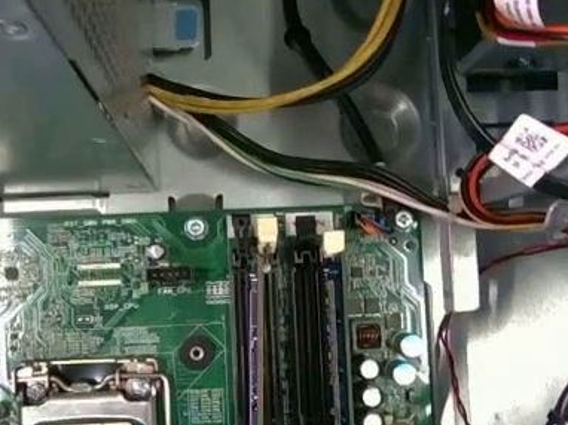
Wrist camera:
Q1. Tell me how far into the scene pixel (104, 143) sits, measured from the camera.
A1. 14.2 cm

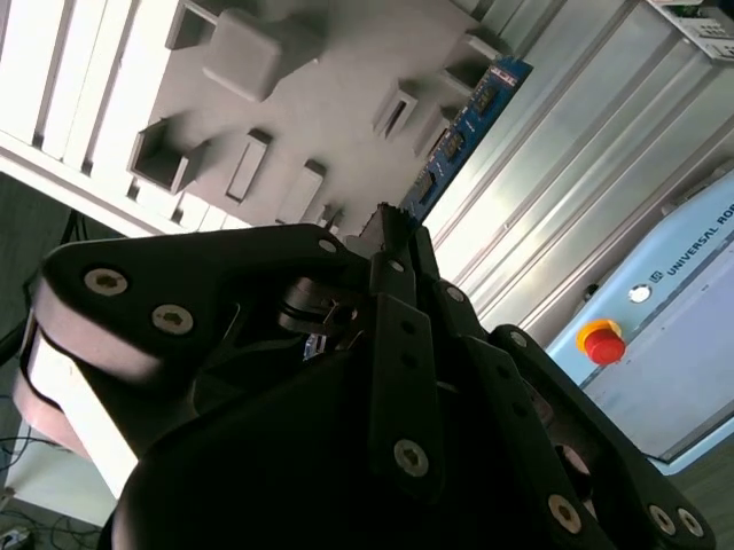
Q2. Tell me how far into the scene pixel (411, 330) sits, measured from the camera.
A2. 9.7 cm

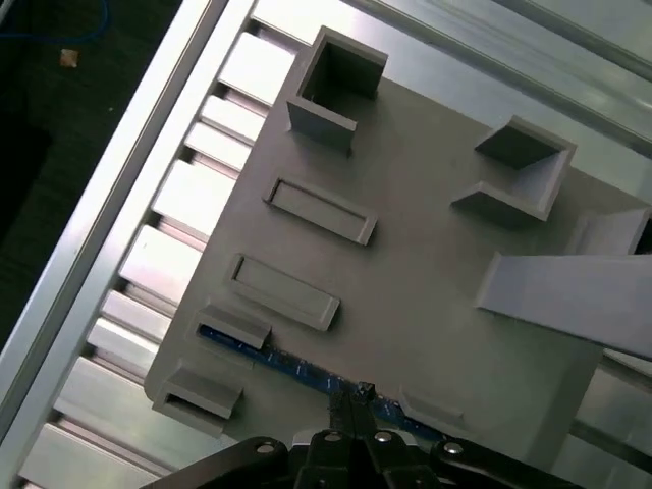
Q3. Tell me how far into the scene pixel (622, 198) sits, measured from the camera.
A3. 21.7 cm

